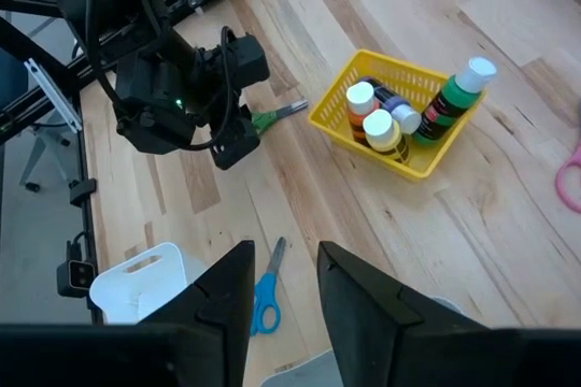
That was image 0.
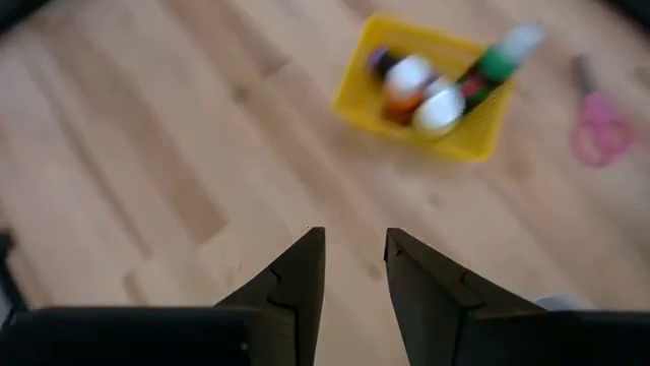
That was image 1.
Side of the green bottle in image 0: right.
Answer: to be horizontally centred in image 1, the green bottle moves left.
